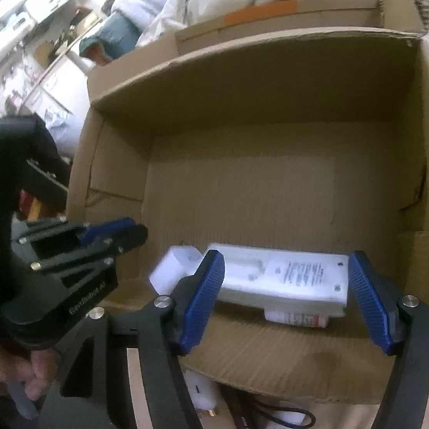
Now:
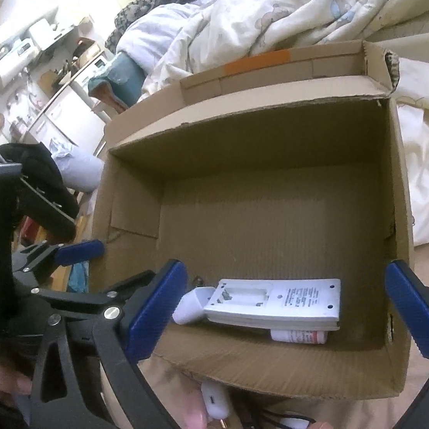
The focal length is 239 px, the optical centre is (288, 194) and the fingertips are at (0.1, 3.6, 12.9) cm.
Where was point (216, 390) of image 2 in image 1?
[202, 379]
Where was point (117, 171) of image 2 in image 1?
[99, 126]
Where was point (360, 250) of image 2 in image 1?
[373, 221]
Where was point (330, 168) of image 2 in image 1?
[341, 125]
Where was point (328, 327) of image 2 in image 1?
[333, 312]
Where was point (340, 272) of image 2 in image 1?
[349, 246]
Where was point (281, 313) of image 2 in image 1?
[278, 290]
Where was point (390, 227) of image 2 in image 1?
[414, 193]
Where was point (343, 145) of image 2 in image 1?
[358, 96]
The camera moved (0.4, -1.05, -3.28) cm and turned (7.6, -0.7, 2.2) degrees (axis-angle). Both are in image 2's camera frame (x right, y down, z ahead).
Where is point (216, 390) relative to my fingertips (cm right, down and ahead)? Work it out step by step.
Match in image 1: (202, 379)
Lens distortion: too large to triangulate
Depth ≈ 16.5 cm
Right of the camera ≈ -7.0 cm
Down from the camera ≈ 19.0 cm
Offset = (right, down, depth) − fingertips = (-7.0, 19.0, 16.5) − (0.1, 3.6, 12.9) = (-7.1, 15.4, 3.6) cm
Between the fingers? no
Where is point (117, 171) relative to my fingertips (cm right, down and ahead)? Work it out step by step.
Match in image 1: (99, 126)
Lens distortion: too large to triangulate
Depth ≈ 22.1 cm
Right of the camera ≈ -19.6 cm
Down from the camera ≈ -2.6 cm
Offset = (right, down, depth) − fingertips = (-19.6, -2.6, 22.1) − (0.1, 3.6, 12.9) = (-19.7, -6.2, 9.2) cm
Between the fingers? no
